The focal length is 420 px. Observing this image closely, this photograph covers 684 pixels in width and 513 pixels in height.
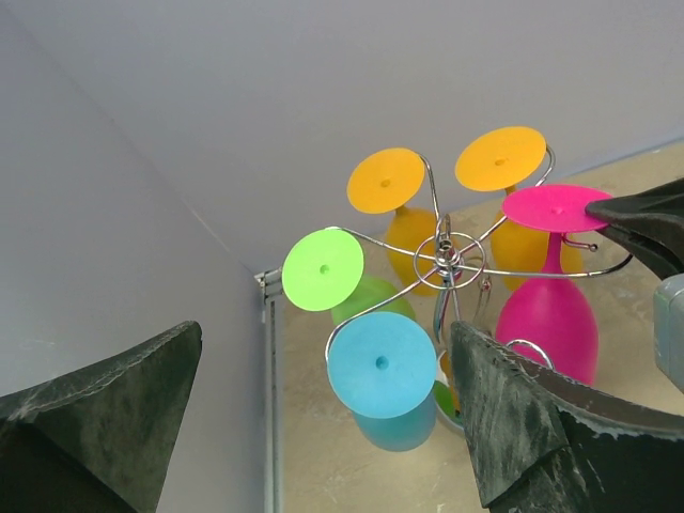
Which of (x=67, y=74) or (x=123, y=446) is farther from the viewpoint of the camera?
(x=67, y=74)

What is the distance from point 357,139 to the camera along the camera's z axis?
2.119 feet

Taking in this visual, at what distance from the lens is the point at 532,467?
0.276ft

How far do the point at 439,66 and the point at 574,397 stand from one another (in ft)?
1.90

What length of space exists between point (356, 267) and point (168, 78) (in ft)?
1.30

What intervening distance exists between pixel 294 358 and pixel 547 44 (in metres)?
0.61

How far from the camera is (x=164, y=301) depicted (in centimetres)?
56.5

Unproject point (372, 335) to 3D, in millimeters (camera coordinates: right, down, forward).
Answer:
(18, 53, 297)

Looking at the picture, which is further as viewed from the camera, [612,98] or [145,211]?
[612,98]

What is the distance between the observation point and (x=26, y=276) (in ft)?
1.26

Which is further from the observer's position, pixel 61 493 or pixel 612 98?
pixel 612 98

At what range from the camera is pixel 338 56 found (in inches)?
21.49

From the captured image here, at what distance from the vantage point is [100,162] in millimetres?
526

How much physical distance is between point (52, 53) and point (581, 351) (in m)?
0.64

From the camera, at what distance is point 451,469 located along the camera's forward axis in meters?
0.54

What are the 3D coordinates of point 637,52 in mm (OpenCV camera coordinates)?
(413, -295, 586)

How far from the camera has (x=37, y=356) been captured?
0.37 m
